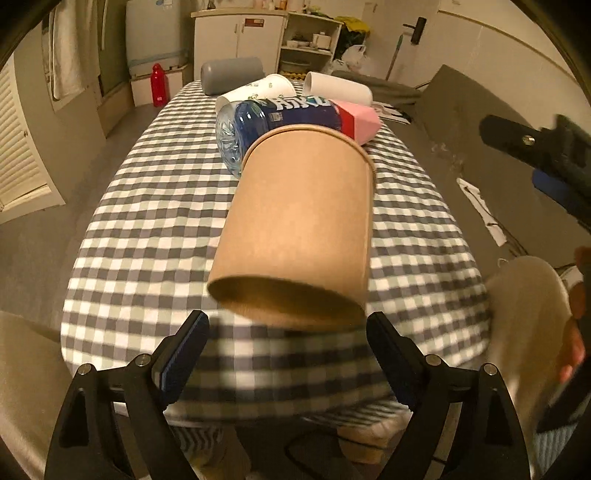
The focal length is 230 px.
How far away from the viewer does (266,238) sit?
84mm

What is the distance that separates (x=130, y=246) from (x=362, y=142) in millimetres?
252

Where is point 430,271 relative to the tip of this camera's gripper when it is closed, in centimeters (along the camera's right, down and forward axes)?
(12.6, -1.8, 3.9)

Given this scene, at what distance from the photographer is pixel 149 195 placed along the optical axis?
16.9 centimetres

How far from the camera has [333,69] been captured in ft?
4.79

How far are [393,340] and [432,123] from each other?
1.25 m

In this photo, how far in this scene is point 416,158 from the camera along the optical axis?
691mm

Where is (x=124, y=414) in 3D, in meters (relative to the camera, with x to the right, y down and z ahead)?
(-0.096, 0.095, 0.081)

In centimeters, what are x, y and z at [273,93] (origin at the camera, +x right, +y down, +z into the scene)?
(-1.5, -18.1, 20.9)

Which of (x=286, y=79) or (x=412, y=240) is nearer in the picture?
(x=412, y=240)

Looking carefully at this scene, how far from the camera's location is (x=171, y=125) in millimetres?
239

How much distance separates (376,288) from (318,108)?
0.535ft

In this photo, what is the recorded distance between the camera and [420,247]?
0.598ft

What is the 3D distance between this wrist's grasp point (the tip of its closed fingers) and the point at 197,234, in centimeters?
8.6

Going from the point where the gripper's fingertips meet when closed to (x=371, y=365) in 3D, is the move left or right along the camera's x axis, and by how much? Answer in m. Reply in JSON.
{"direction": "right", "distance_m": 0.053}

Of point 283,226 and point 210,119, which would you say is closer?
point 283,226

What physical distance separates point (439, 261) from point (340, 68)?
2078 millimetres

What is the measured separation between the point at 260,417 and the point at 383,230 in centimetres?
17.2

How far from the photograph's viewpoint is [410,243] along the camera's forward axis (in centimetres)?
18.3

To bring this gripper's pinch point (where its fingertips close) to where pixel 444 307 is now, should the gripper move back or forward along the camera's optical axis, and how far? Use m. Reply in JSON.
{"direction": "forward", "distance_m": 0.021}

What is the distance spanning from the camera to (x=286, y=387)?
0.358 feet

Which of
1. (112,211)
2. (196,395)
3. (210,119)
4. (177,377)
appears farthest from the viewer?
(210,119)

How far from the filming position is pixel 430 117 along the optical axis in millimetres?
843

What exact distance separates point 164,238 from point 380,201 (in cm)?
19.8

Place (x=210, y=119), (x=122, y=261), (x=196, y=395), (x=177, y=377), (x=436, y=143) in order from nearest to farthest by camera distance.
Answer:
1. (x=177, y=377)
2. (x=196, y=395)
3. (x=122, y=261)
4. (x=210, y=119)
5. (x=436, y=143)

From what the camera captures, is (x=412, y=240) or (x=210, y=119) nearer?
(x=412, y=240)

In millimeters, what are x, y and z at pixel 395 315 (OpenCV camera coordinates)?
(76, 44, 143)
